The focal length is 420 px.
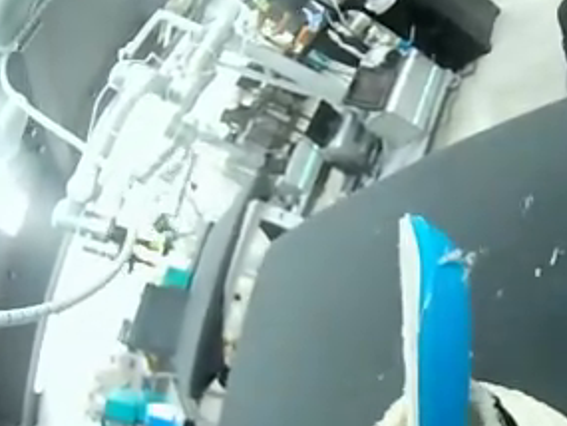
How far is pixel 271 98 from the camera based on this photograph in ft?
13.330

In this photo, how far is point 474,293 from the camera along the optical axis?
0.184 metres

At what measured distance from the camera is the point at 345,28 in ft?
7.100

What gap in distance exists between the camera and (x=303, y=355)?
0.357 meters

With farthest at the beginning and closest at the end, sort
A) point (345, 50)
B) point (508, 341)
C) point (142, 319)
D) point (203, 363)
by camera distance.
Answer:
point (345, 50) → point (142, 319) → point (203, 363) → point (508, 341)

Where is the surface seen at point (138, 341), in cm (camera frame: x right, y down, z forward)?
(-79.2, 59.3, 204.9)

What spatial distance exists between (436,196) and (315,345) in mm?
164

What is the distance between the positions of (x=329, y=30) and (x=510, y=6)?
3.238 feet

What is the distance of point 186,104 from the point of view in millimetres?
1840

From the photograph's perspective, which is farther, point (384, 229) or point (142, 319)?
point (142, 319)

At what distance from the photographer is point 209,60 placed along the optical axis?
69.40 inches

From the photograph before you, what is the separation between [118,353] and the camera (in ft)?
16.472

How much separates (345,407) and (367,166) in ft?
6.876

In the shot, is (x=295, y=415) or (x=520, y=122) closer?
(x=520, y=122)

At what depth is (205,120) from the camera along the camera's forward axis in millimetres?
3998

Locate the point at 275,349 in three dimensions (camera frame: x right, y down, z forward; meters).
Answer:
(-0.012, 0.143, 0.439)

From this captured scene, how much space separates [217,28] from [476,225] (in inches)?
71.01

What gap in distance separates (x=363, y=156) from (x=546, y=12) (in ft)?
3.987

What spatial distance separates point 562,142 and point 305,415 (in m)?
0.268

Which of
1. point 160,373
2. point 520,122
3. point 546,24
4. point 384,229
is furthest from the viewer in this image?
point 160,373

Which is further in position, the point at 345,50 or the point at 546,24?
the point at 345,50

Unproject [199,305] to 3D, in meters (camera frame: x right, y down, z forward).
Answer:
(-0.303, 0.302, 1.445)

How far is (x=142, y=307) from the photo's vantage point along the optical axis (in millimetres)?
2124
